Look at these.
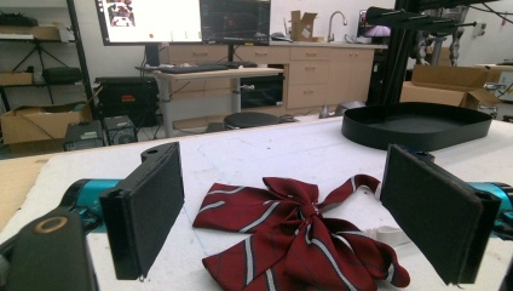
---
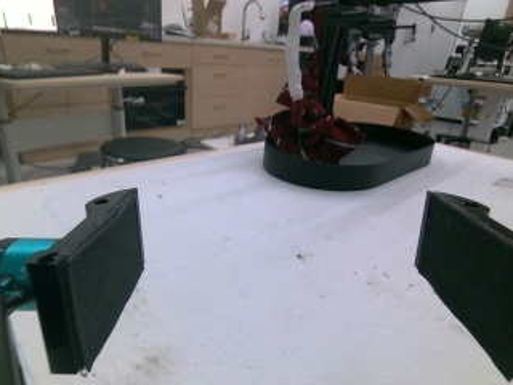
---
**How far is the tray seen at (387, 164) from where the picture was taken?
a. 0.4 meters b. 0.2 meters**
a

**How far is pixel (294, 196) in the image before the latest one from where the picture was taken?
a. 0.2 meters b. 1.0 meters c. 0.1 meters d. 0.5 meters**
a

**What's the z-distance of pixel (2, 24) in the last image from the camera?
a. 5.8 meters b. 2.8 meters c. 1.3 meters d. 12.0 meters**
c

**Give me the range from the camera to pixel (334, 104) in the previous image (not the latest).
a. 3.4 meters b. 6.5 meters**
a

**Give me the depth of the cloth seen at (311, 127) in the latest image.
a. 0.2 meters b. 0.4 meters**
b

